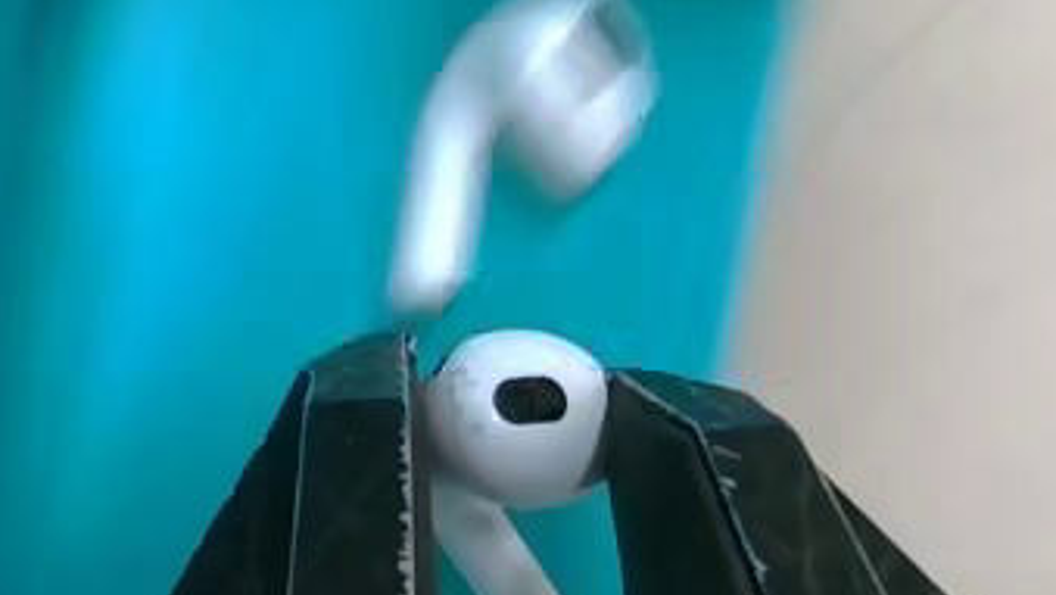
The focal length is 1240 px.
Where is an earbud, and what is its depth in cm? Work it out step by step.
Position in the image: (549, 73)
Edge pixels: (395, 242), (631, 6)
Size in the image = √((631 - 395)² + (242 - 6)²) = 334 px
True size ≈ 3.1 cm
Depth = focal length · true size / size in the image = 1240 · 3.1 / 334 = 11.5 cm
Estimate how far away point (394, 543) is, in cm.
6.9
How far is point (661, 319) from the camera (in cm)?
12.0
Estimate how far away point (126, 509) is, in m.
0.115
